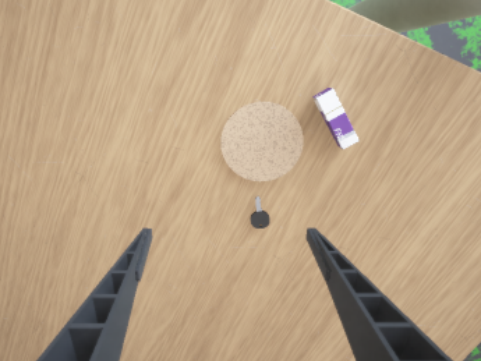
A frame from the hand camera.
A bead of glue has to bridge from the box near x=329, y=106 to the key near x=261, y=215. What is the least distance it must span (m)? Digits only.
0.115
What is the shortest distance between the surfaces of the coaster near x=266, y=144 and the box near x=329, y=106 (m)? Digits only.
0.027
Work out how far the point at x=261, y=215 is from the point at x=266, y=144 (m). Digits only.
0.097
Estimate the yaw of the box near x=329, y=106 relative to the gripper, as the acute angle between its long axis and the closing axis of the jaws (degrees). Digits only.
58
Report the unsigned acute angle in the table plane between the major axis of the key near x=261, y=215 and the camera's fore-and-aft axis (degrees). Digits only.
25
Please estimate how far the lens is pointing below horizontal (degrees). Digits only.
70
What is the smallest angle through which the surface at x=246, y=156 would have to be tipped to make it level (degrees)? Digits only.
0
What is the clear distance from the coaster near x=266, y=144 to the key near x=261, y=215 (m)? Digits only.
0.021
